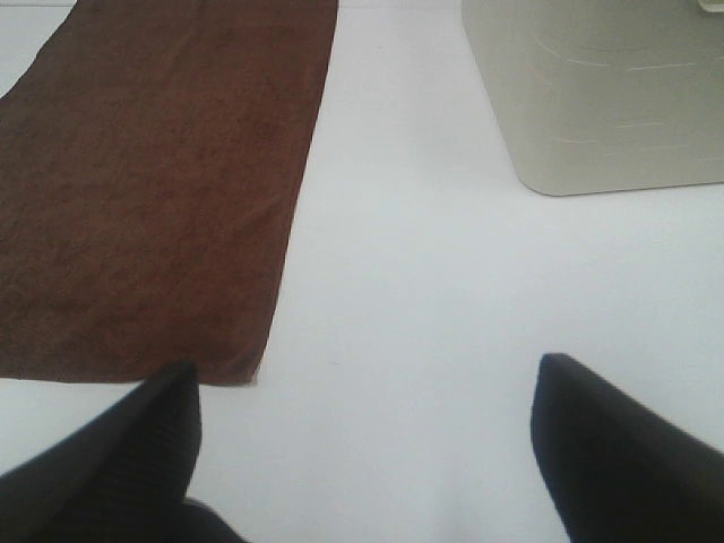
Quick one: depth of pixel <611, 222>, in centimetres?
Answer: Approximately 45.1 centimetres.
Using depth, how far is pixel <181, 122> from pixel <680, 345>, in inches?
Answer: Approximately 17.5 inches.
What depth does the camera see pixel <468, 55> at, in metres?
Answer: Approximately 0.591 metres.
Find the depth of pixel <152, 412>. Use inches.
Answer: Approximately 3.7 inches.
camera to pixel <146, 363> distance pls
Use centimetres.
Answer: Approximately 37.8 centimetres.
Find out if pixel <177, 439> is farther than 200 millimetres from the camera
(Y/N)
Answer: N.
